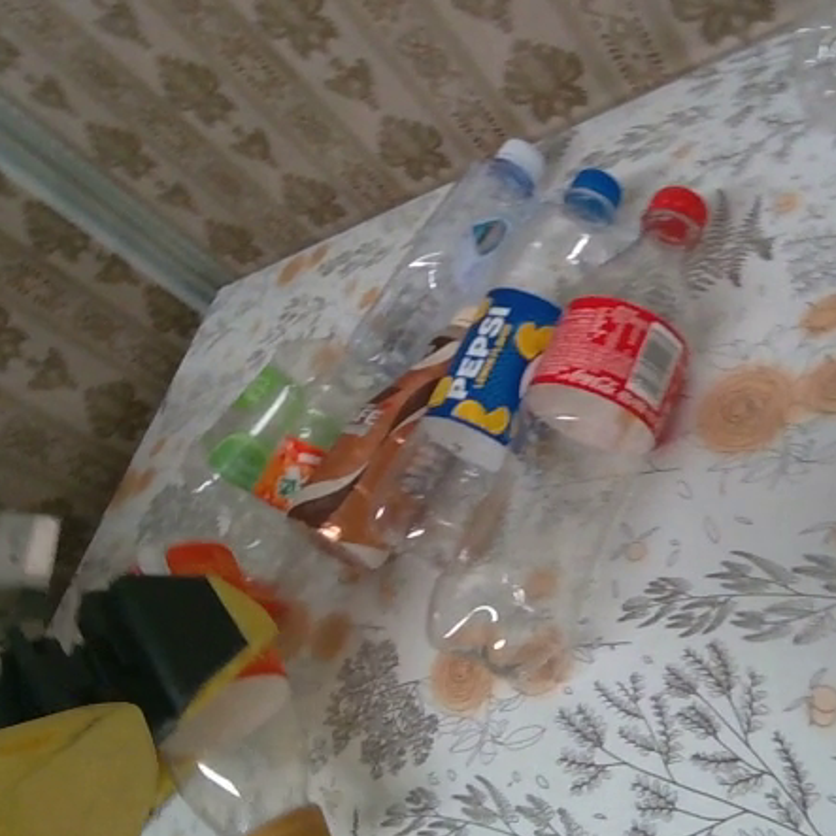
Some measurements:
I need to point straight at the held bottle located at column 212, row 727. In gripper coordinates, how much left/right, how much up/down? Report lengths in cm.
It's 12.0cm left and 15.4cm down.

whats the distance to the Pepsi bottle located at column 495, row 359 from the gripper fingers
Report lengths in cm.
27.3cm in a straight line.

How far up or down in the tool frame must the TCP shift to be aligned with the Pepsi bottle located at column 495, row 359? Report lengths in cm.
Move 3.8cm down.

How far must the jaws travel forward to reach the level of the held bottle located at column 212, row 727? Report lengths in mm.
153mm ahead.

